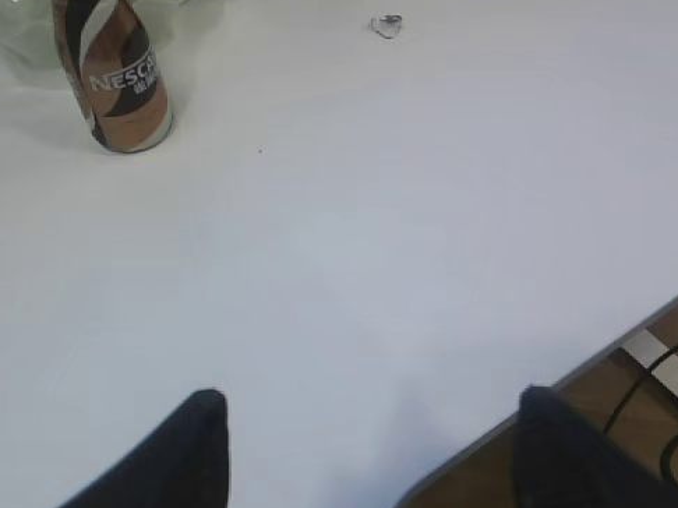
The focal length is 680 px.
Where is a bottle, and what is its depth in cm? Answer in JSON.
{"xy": [108, 55], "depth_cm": 42.3}
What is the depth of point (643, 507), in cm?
8.0
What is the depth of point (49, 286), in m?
0.417
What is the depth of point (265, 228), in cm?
44.2
